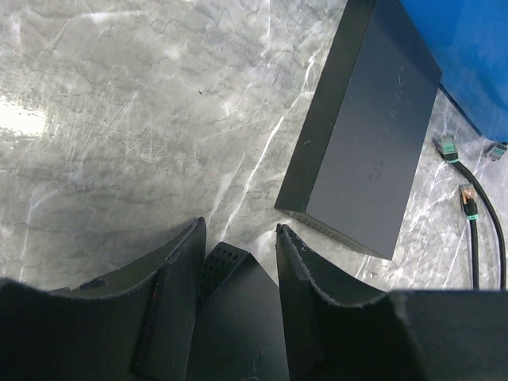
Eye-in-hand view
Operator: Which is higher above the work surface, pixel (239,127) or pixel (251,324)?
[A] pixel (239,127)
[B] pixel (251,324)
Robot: [B]
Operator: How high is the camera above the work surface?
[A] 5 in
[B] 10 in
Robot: [A]
